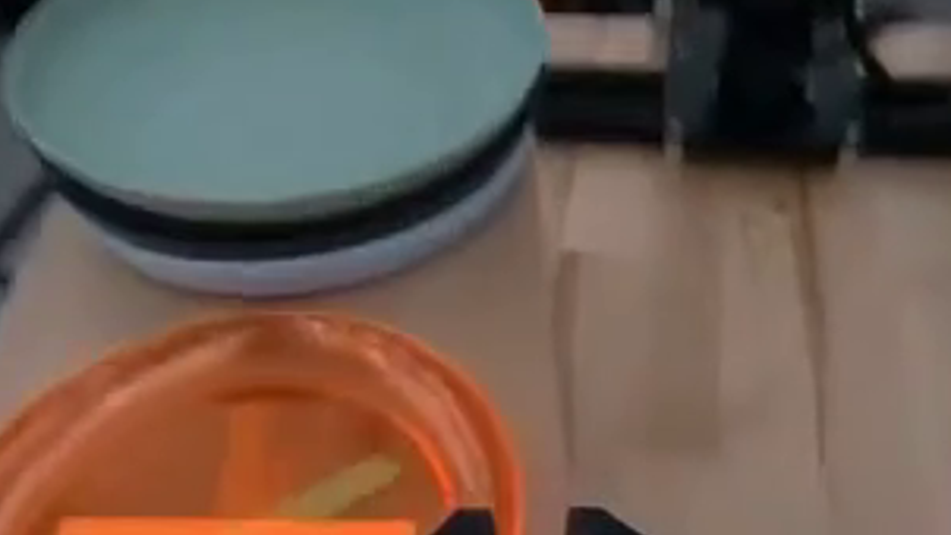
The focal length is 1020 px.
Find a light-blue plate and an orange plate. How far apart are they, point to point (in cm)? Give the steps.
Light-blue plate: at (288, 51), depth ≈ 38.4 cm
Orange plate: at (187, 514), depth ≈ 28.5 cm
Gap in the image plane ≈ 16.3 cm
Depth gap = 38.4 - 28.5 = 9.9 cm
Straight-line distance = √(gap in the image plane² + depth gap²) = √(16.3² + 9.9²) = 19.1 cm
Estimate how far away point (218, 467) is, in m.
0.30
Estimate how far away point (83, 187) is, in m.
0.34
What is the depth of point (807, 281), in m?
0.57
